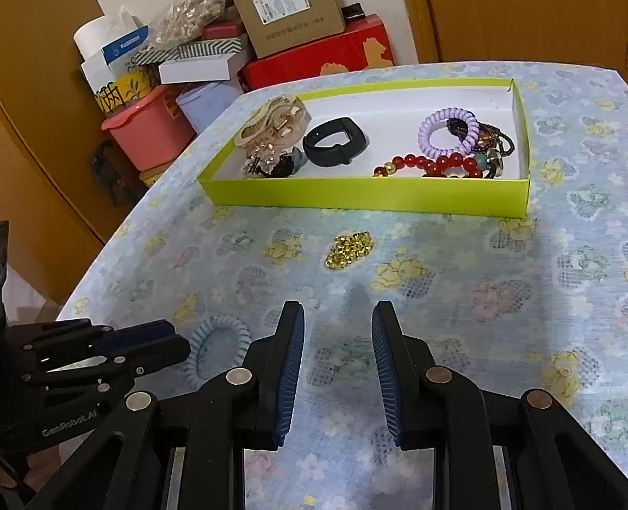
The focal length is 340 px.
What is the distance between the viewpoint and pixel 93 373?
14.4 cm

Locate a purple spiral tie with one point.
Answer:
[448, 131]

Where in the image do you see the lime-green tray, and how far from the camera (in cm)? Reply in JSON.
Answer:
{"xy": [365, 194], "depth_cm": 22.7}

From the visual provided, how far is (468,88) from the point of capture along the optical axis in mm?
263

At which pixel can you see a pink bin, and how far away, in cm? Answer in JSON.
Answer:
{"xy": [148, 130], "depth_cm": 81.4}

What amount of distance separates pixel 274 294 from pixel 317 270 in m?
0.033

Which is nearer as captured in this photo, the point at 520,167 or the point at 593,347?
the point at 593,347

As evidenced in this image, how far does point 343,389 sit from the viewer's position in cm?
16.4

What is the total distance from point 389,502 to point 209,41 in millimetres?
911

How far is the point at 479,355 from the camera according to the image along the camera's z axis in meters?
0.147

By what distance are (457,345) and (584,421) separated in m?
0.081

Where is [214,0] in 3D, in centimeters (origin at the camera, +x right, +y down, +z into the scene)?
(-25.6, -60.5, 61.1)

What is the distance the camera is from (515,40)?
73.1 centimetres

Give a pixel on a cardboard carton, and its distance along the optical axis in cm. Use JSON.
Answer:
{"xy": [286, 5], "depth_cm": 66.0}

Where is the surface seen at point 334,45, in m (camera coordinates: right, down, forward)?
(0.044, -0.529, 0.731)

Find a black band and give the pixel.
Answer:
(335,142)

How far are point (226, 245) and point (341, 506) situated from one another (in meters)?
0.211

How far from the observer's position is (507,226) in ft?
0.616

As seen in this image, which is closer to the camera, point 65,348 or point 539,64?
point 65,348

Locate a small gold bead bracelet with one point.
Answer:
[350, 251]

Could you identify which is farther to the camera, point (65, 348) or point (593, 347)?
point (65, 348)

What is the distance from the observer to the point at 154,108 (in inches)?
30.87

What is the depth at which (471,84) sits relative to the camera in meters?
0.260
